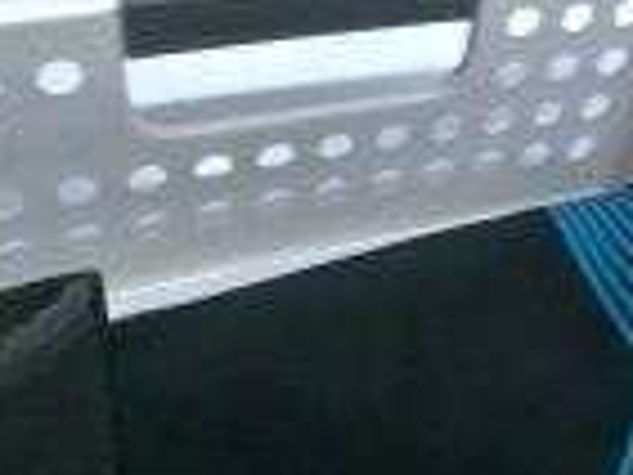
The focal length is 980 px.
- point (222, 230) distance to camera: 25.1 cm
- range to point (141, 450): 20.3 cm
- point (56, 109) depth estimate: 20.9 cm
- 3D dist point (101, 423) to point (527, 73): 17.6 cm
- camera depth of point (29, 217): 22.9 cm
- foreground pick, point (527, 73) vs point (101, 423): point (101, 423)
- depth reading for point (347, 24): 21.6 cm
